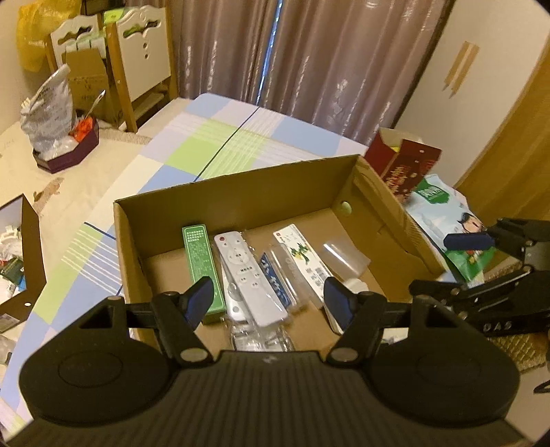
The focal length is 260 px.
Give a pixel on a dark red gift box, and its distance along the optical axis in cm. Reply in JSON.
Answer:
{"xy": [402, 165], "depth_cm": 37.2}

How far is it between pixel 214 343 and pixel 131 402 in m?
0.28

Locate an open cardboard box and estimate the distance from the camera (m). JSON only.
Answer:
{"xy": [241, 186], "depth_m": 0.305}

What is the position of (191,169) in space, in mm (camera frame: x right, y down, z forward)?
(-143, -92, 447)

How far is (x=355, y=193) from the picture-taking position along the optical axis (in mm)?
385

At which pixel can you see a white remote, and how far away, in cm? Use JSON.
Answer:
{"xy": [248, 275], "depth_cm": 31.5}

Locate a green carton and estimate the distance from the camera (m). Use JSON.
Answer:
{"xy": [201, 261], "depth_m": 0.291}

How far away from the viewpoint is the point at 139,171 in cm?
42.1

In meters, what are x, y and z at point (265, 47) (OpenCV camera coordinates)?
(-0.028, -0.944, 1.183)

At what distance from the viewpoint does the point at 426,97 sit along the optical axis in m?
0.93

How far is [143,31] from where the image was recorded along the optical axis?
74.8cm

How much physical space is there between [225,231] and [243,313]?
0.407ft

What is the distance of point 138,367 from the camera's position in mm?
50

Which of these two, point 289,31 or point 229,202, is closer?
point 229,202

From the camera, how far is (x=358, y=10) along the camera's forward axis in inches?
35.85

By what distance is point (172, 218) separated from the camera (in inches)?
11.58

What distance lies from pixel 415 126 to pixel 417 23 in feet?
1.84

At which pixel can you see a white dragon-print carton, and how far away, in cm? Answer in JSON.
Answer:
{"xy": [306, 261], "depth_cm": 35.2}

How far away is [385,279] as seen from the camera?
0.36 m

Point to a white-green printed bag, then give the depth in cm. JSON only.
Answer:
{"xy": [447, 220], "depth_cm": 44.0}

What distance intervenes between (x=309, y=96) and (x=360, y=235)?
124.8cm

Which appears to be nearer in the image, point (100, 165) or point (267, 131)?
point (267, 131)

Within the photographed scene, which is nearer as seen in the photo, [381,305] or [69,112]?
[381,305]
